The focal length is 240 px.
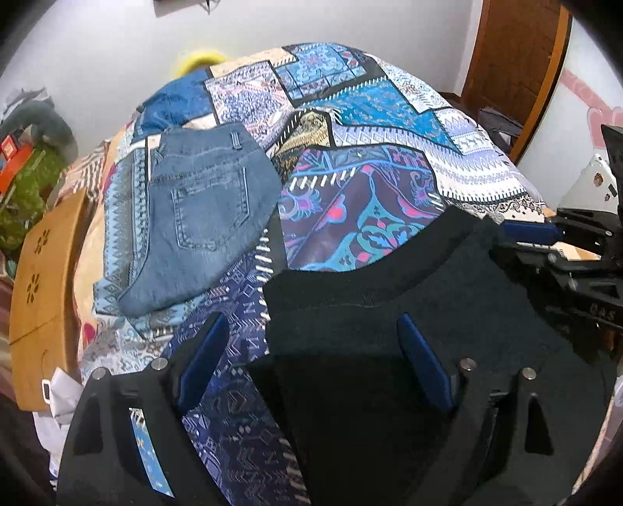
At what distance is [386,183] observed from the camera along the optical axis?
0.228m

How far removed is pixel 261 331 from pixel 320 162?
0.564 feet

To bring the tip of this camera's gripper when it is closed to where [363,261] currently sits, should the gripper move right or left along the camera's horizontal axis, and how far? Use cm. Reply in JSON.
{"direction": "right", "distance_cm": 3.8}

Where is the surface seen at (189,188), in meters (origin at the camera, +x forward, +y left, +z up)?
(0.315, 0.182, 0.093)

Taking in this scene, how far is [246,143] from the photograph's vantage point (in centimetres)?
35.9

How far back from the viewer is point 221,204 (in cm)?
29.7

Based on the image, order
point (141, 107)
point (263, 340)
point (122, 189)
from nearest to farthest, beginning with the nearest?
point (263, 340) < point (122, 189) < point (141, 107)

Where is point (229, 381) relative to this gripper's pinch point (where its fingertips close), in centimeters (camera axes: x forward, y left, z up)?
(0.6, 5.5, -5.2)

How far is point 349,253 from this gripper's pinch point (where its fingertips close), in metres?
0.066

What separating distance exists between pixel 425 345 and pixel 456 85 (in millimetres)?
2576

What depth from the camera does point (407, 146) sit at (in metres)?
0.263

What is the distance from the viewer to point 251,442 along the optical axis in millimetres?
105

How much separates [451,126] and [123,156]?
25.86 inches

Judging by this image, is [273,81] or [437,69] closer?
[273,81]

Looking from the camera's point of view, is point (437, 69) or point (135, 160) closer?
point (135, 160)

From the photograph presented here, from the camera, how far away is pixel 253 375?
121 millimetres

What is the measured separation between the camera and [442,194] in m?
0.258

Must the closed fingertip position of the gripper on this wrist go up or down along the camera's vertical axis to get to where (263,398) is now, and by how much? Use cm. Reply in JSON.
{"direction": "down", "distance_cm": 4.9}

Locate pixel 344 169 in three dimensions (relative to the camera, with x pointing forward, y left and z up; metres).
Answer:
(0.227, -0.032, 0.082)

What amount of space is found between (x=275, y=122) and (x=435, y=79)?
202.2cm

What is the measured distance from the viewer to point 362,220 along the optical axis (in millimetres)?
202

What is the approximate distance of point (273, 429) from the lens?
4.29 inches

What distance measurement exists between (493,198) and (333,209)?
0.922ft

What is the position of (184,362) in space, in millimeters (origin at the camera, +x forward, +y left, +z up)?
(69, 45, -39)

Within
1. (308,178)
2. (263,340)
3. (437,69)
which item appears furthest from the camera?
(437,69)

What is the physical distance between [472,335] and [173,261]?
303mm

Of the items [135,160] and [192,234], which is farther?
[135,160]
